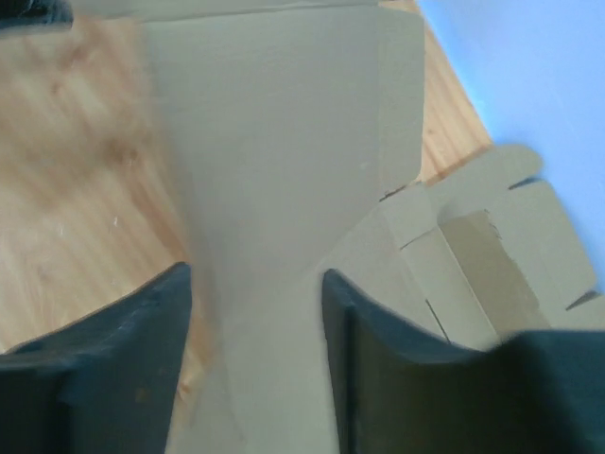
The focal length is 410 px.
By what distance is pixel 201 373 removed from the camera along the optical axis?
33.2 centimetres

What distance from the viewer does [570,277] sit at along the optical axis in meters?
0.559

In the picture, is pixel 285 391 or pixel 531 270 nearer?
pixel 285 391

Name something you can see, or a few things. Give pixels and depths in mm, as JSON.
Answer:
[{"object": "cardboard panel", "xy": [281, 143], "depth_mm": 391}]

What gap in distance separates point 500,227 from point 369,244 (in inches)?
8.19

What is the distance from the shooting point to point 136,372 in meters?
0.090

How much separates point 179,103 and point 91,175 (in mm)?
99

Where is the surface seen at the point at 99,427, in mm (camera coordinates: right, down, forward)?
(-37, 37, 71)

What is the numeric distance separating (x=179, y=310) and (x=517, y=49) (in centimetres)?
53.2

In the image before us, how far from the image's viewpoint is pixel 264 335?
0.365m

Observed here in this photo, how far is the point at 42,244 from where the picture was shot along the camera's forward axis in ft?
0.939

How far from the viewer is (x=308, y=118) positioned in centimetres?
40.5

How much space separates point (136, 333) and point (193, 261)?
25.9 centimetres

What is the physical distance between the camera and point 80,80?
31.5 cm

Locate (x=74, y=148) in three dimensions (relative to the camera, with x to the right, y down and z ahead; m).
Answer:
(-0.181, -0.062, 0.306)

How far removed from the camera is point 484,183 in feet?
1.692

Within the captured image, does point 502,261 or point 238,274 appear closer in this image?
point 238,274

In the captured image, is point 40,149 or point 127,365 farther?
point 40,149
